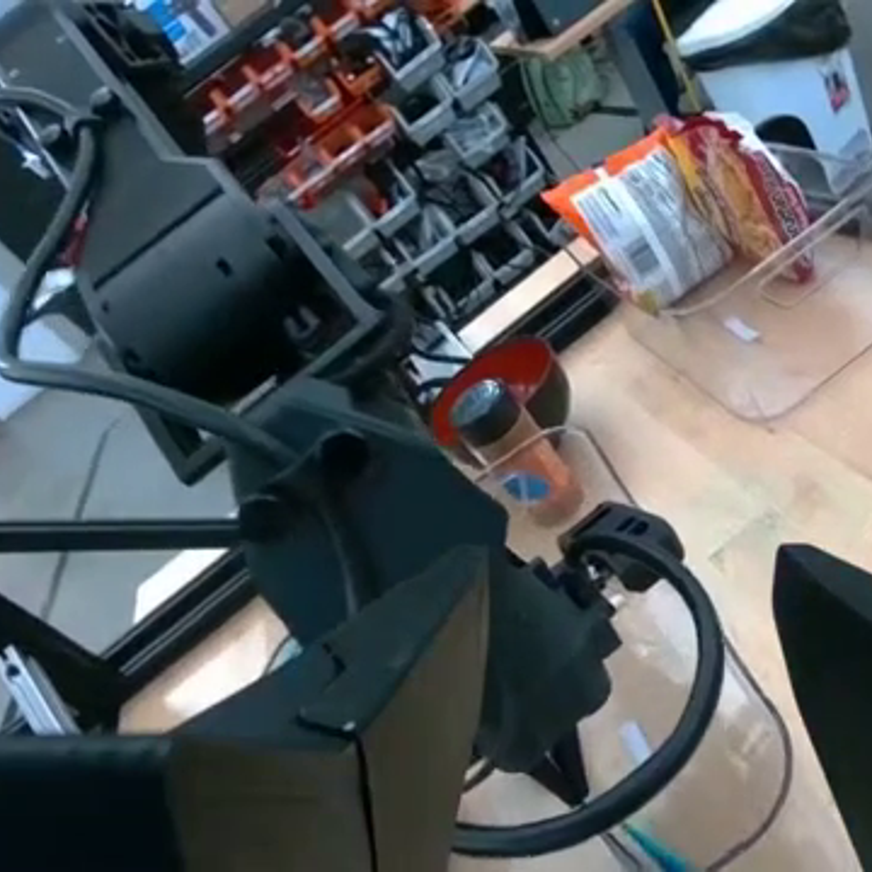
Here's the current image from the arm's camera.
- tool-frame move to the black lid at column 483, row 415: 6 centimeters left, 10 centimeters down, 37 centimeters forward.
